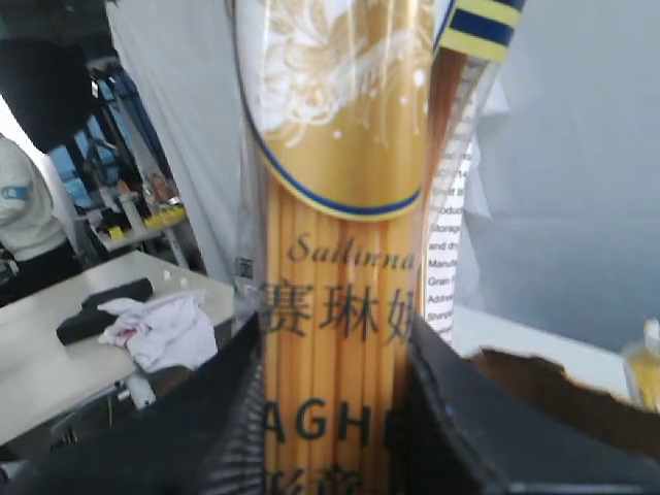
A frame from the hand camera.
Euclidean the spot at (615, 387)–the spot at (429, 350) (meters) = 0.735
spaghetti package pixel = (339, 257)
depth of the spot at (497, 343) (meters) = 0.884
